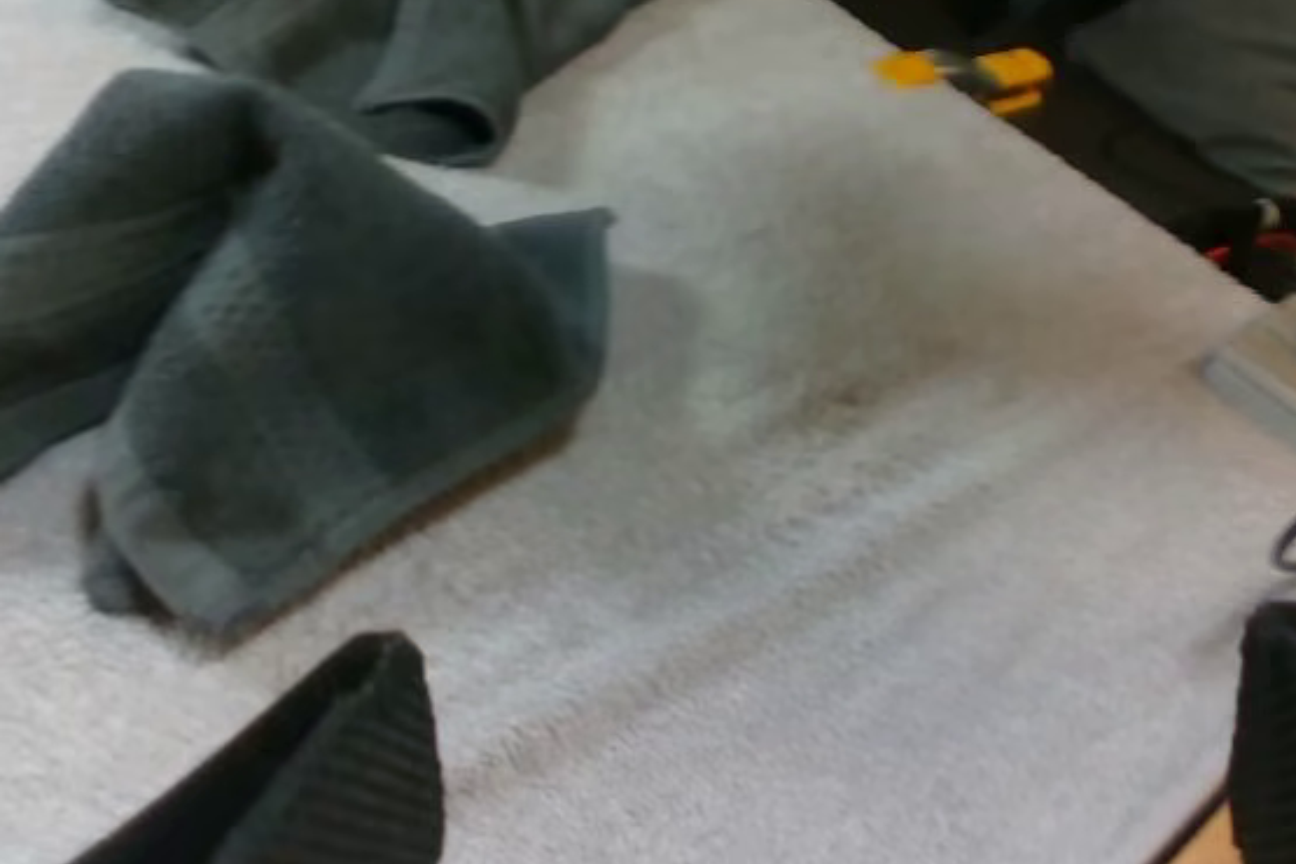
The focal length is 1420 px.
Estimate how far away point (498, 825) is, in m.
0.40
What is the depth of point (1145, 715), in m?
0.49
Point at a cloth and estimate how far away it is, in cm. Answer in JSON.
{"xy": [407, 1], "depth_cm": 65.3}
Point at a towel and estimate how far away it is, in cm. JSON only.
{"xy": [304, 346], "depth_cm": 44.9}
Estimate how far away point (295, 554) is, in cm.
44.6
